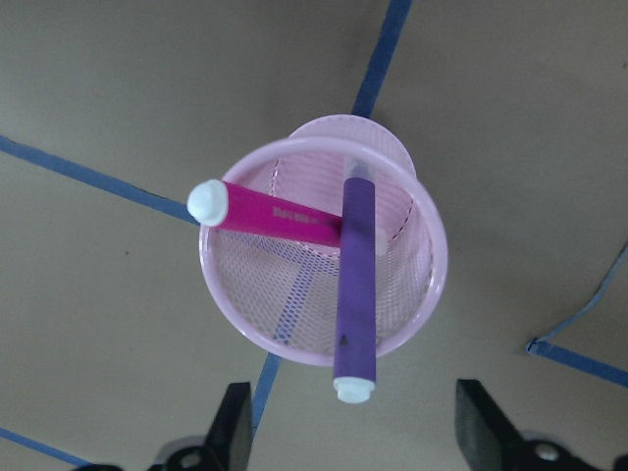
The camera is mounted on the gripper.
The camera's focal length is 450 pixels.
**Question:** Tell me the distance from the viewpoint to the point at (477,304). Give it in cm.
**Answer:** It's roughly 26.8 cm from the lens.

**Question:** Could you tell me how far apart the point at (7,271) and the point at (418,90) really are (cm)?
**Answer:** Around 29.1 cm, point to point.

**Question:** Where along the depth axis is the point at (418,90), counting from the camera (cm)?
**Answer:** It's about 23.1 cm away.

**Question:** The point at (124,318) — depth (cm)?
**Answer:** Close to 30.8 cm.

